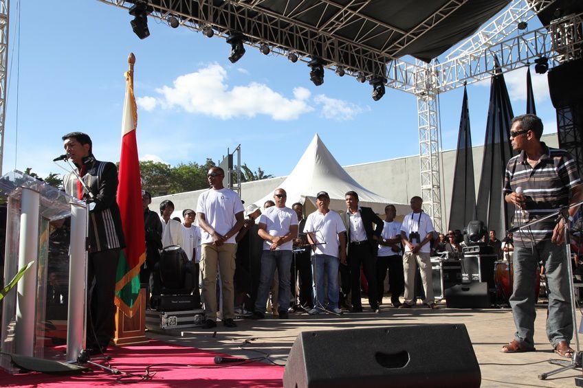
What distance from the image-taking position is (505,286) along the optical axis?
30.6 feet

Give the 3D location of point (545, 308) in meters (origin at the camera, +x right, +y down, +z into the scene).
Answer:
(4.24, 1.92, 8.77)

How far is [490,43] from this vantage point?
16641mm

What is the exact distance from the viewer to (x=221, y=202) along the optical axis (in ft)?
22.3

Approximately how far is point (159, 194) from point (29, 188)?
50.6 metres

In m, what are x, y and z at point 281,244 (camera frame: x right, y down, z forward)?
(-0.15, 0.74, 7.67)

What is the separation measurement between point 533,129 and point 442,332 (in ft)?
8.37

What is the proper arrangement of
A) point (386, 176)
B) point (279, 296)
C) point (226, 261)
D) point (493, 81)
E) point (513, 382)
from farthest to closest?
point (386, 176) > point (493, 81) > point (279, 296) > point (226, 261) > point (513, 382)

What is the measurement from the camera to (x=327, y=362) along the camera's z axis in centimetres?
222

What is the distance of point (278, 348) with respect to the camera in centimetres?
463

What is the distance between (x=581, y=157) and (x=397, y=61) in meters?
6.26

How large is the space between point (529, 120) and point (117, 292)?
13.8 ft

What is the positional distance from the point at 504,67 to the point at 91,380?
15.8 meters

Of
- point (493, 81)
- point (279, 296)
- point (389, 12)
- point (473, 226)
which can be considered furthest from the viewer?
point (493, 81)

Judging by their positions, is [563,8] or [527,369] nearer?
[527,369]

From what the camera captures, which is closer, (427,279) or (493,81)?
(427,279)

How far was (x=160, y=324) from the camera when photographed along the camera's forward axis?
20.9 feet

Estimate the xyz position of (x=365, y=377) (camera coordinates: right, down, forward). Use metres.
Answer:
(0.32, 0.78, 2.24)

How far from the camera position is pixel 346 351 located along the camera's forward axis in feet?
7.52

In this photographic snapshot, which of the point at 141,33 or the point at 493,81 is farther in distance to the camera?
the point at 493,81

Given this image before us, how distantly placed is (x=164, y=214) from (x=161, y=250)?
7.15ft

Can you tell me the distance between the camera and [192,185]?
5638 centimetres

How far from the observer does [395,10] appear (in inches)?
528
